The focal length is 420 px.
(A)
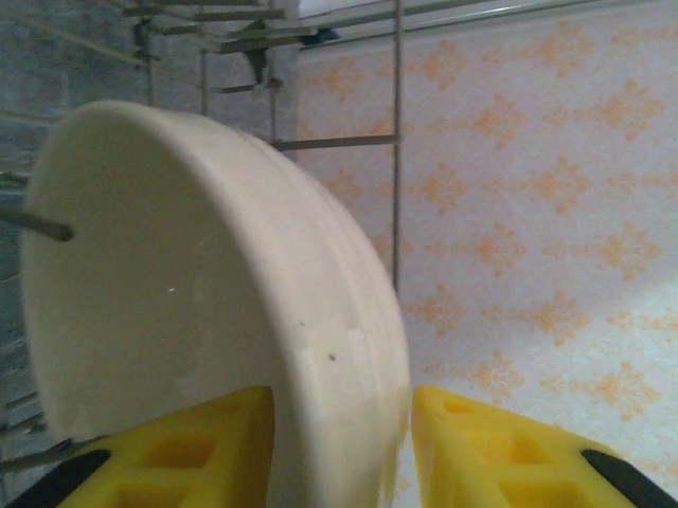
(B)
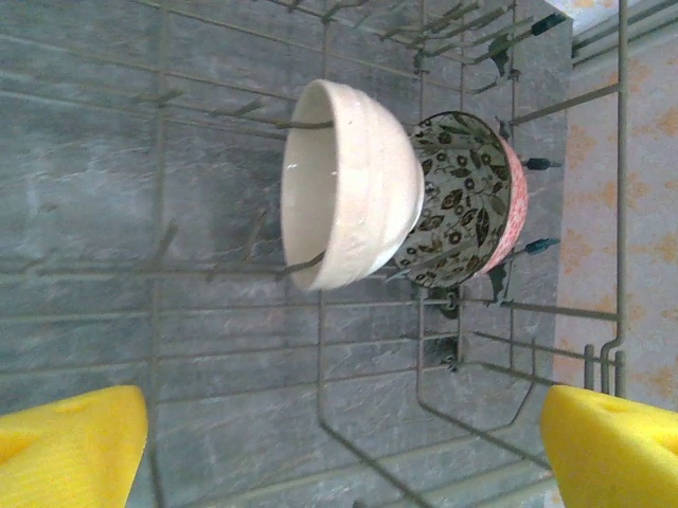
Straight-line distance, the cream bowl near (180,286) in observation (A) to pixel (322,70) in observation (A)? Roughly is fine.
452 mm

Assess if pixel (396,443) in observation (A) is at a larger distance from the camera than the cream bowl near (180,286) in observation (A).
No

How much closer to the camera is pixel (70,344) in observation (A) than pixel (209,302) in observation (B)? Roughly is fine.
136 mm

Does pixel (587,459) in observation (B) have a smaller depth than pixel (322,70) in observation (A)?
Yes

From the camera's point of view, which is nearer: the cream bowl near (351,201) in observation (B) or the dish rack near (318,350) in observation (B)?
The cream bowl

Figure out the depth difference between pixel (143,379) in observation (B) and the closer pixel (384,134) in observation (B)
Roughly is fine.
69 mm

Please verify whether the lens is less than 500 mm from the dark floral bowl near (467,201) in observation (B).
Yes

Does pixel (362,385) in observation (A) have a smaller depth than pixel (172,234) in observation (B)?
Yes

